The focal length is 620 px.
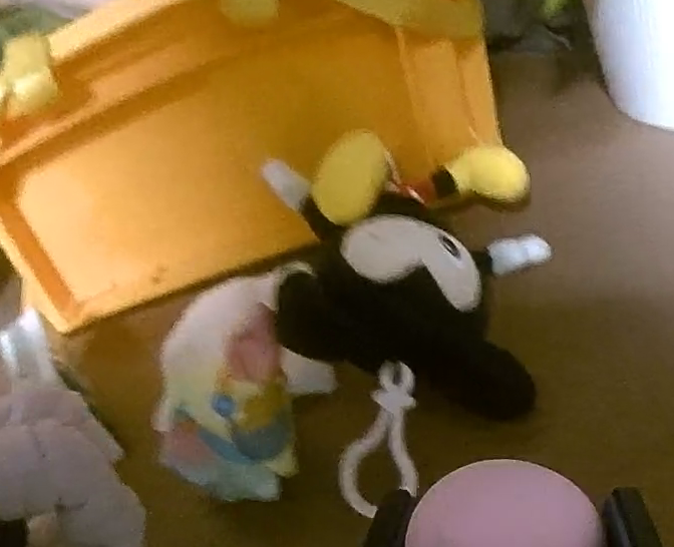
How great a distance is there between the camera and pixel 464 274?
0.211 metres

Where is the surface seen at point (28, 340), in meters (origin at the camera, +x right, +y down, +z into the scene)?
(-0.143, 0.025, 0.256)

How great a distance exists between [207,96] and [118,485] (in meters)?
0.174

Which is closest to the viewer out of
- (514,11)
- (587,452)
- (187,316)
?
(587,452)

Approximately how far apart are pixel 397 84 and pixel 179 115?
0.330ft

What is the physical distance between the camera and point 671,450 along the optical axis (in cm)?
17.0

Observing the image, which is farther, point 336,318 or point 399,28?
point 399,28

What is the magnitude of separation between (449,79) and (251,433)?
0.589ft

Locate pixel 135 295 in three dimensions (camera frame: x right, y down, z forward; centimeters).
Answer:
(-11.0, 0.9, 32.3)

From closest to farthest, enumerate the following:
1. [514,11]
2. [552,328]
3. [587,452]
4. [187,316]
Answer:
[587,452] → [552,328] → [187,316] → [514,11]

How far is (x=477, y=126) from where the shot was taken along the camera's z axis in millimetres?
300

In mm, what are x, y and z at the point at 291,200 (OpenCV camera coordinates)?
(-20, -30, 256)

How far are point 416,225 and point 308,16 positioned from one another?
104 mm

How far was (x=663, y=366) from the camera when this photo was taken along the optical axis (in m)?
0.196

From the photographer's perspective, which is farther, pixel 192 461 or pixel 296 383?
pixel 296 383

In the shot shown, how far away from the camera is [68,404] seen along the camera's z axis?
0.521ft

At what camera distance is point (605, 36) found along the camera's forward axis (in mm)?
313

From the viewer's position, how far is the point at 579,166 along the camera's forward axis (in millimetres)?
310

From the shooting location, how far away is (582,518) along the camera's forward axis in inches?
3.59

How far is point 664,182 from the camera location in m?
0.277

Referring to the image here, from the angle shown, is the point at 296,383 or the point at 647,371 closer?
the point at 647,371

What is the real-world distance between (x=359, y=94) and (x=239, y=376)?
146 millimetres

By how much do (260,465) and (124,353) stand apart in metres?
0.144
